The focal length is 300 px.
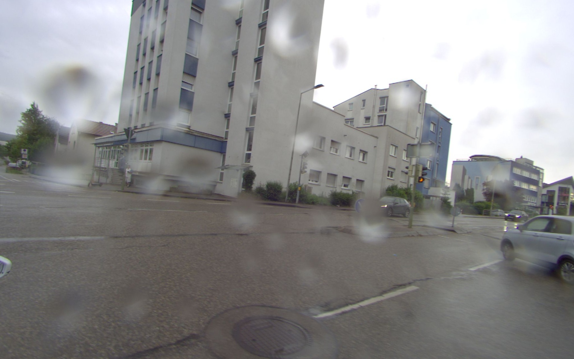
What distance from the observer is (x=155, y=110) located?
2569 centimetres

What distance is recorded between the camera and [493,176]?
77086 millimetres

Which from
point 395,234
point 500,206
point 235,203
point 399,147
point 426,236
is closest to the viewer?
point 395,234

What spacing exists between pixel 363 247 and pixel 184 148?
19829 mm

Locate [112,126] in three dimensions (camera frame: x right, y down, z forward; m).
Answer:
(-33.76, -11.23, 56.79)

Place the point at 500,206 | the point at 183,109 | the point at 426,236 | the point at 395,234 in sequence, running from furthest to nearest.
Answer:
the point at 500,206 → the point at 183,109 → the point at 426,236 → the point at 395,234

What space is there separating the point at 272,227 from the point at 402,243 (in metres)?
4.57

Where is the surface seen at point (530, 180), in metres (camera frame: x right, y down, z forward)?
(65.48, -1.87, 79.80)

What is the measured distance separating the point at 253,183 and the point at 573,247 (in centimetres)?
1769

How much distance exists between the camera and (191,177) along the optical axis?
2099 centimetres

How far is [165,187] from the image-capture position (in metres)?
23.8

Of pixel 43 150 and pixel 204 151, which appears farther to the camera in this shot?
pixel 43 150

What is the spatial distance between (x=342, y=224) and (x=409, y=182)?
2971 centimetres

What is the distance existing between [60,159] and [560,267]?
2880 inches

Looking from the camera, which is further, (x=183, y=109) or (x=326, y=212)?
(x=183, y=109)

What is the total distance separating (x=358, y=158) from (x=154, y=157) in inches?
826

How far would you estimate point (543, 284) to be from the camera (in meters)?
6.71

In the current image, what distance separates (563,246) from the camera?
7258 millimetres

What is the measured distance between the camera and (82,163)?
5044cm

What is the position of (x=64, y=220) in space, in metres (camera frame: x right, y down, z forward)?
(-5.42, 0.75, 7.15)

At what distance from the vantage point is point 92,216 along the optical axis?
810cm

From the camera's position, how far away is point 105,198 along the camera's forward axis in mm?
12503
